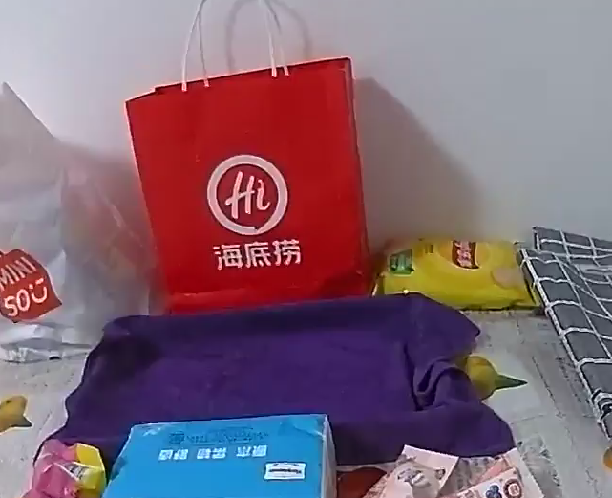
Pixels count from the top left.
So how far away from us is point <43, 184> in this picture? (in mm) 589
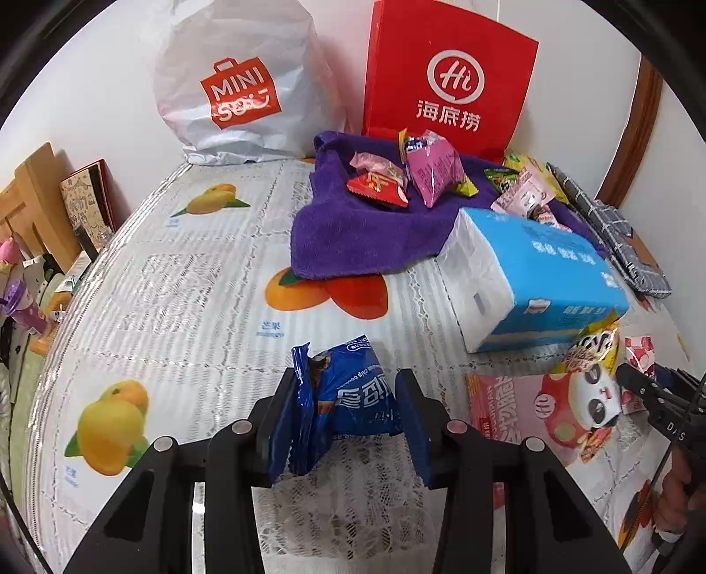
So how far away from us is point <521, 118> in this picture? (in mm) 361
